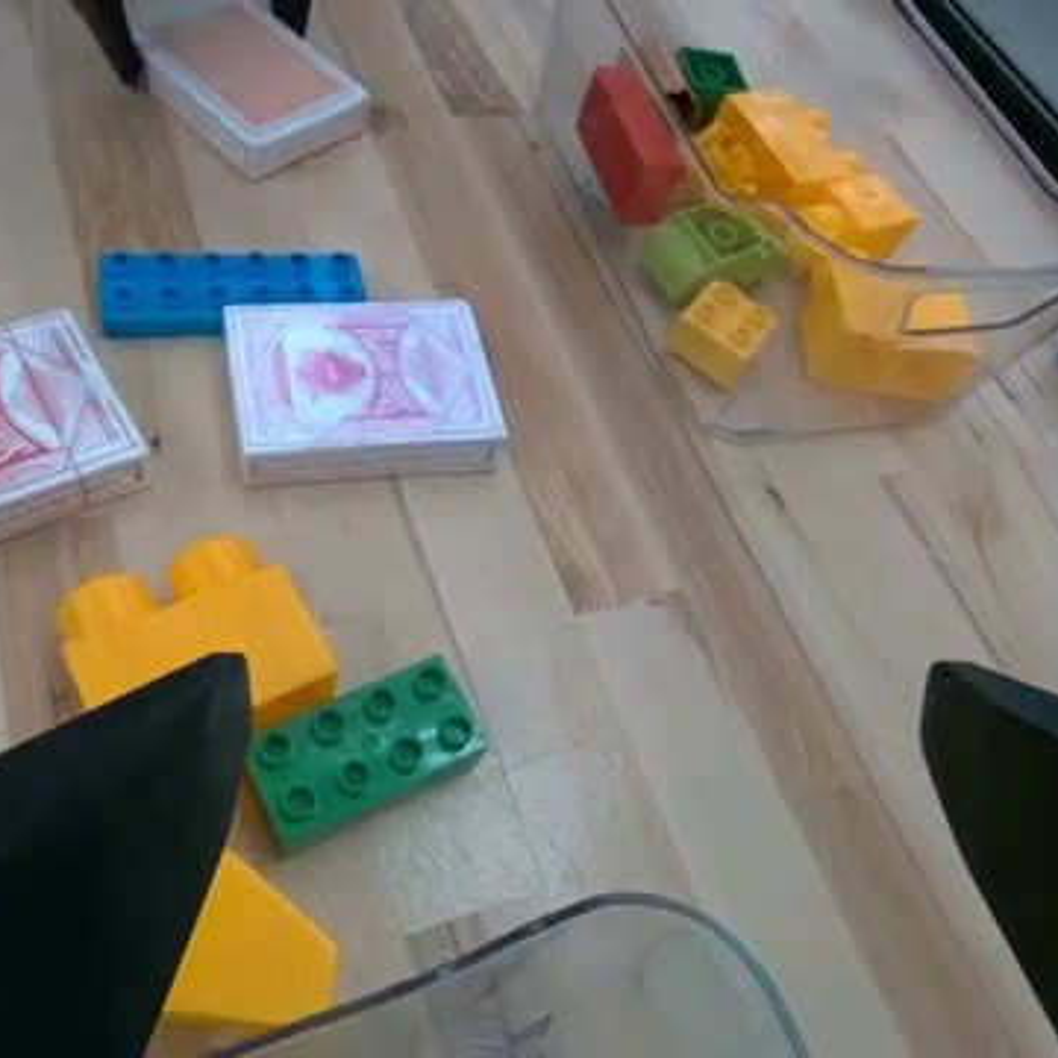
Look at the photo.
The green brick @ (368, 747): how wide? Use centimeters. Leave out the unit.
3.4

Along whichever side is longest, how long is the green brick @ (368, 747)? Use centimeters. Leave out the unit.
6.5

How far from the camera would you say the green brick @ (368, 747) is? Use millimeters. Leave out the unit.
270

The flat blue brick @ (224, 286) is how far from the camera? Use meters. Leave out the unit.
0.355

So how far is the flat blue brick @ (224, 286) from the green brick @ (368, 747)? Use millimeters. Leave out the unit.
186

